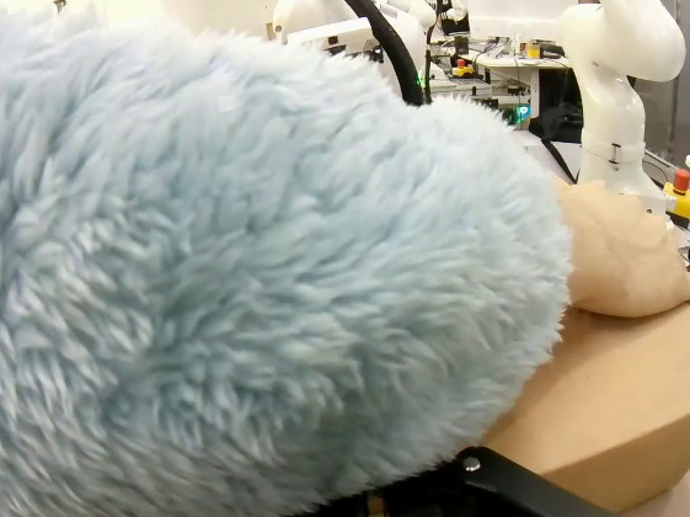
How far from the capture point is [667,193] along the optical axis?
0.720m

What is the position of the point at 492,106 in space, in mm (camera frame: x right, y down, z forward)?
(739, -766, 2072)

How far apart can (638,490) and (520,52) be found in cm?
226.4

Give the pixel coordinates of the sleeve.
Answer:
(219, 286)

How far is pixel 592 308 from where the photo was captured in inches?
7.57

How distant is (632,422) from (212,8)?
4936 millimetres

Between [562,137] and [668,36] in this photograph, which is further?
[562,137]

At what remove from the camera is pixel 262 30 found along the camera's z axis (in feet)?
14.517

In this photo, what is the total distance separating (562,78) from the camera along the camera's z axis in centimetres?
196.3

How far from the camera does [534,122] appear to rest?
1957mm

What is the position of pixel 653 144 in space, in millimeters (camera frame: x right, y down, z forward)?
(2562, -972, 3004)

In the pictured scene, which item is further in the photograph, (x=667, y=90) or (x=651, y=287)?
(x=667, y=90)

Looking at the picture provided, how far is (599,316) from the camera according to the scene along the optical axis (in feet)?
0.649

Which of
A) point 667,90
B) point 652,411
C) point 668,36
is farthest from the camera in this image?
point 667,90

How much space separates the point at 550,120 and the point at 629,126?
1.479 meters

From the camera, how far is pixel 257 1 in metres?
4.264

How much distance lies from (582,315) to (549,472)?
91 millimetres

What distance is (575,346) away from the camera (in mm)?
185
